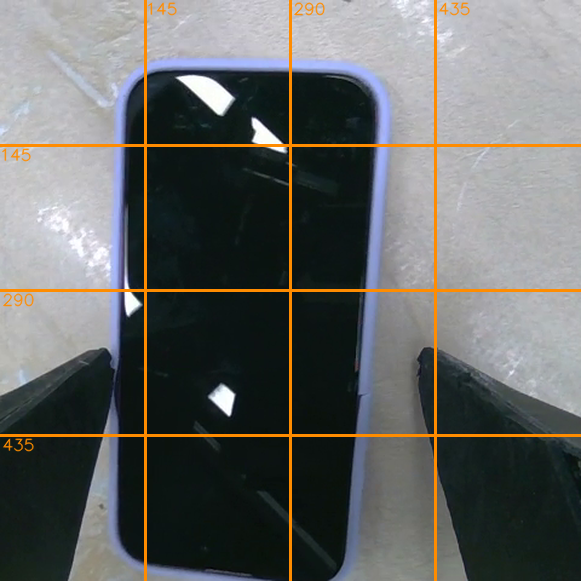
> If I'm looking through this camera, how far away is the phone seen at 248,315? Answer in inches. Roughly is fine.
6 inches
